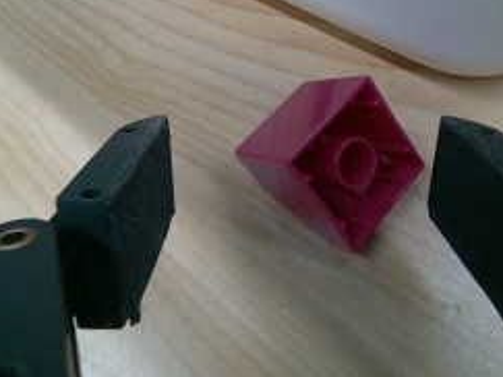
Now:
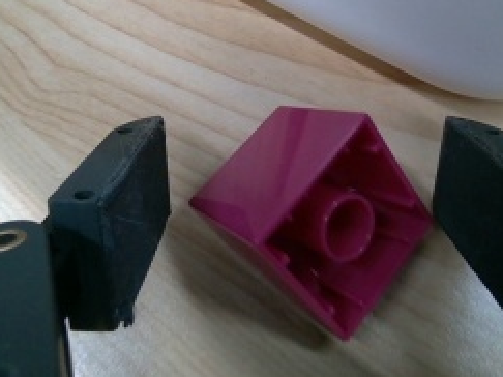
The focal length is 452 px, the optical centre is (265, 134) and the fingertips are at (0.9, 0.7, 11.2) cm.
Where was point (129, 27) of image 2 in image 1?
[183, 30]
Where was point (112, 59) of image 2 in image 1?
[171, 54]
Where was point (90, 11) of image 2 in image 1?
[152, 18]
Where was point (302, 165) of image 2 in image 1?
[318, 115]
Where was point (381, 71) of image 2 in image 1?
[388, 59]
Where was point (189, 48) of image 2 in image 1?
[232, 45]
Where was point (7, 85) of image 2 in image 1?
[89, 76]
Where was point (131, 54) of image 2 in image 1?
[186, 50]
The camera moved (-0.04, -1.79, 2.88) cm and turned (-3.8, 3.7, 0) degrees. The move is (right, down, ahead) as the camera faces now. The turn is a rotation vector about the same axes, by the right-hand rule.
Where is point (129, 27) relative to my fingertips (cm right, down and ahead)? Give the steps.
Match in image 1: (183, 30)
Lens distortion: small
Corrected for the turn = (183, 30) rotated by (3.8, -3.7, 0) degrees = (151, -4)
Parallax in y = -4 - 27 = -31 px
Pixels from centre = -4 - 134 = -138 px
Depth = (focal length * move down - pixels from centre * move ahead) / parallax = (452 * (-1.79) - (-138) * 2.88) / (-31) = (-809.08 - (-397.44)) / (-31) = -411.64 / (-31) = 13.3 cm
Right of the camera = (x - centre x) * depth / focal length = (129 - 265) * 13.3 / 452 = -4.0 cm
Down from the camera = (y - centre y) * depth / focal length = (27 - 134) * 13.3 / 452 = -3.1 cm
From the fingertips = (right, down, depth) - fingertips = (-4.0, -3.1, 13.3) - (0.9, 0.7, 11.2) = (-4.9, -3.8, 2.1) cm
Between the fingers? no
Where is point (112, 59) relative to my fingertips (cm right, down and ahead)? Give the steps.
Match in image 1: (171, 54)
Lens distortion: small
Corrected for the turn = (171, 54) rotated by (3.8, -3.7, 0) degrees = (138, 21)
Parallax in y = 21 - 59 = -38 px
Pixels from centre = 21 - 134 = -113 px
Depth = (focal length * move down - pixels from centre * move ahead) / parallax = (452 * (-1.79) - (-113) * 2.88) / (-38) = (-809.08 - (-325.44)) / (-38) = -483.64 / (-38) = 12.7 cm
Right of the camera = (x - centre x) * depth / focal length = (112 - 265) * 12.7 / 452 = -4.3 cm
Down from the camera = (y - centre y) * depth / focal length = (59 - 134) * 12.7 / 452 = -2.1 cm
From the fingertips = (right, down, depth) - fingertips = (-4.3, -2.1, 12.7) - (0.9, 0.7, 11.2) = (-5.2, -2.8, 1.5) cm
Between the fingers? no
